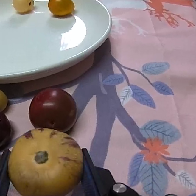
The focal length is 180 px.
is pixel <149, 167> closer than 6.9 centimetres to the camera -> no
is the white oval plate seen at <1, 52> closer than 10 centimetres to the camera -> no
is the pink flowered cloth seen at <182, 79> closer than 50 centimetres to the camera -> yes
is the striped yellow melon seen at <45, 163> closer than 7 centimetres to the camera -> no
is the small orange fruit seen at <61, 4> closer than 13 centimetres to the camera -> no
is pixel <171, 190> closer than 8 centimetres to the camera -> no
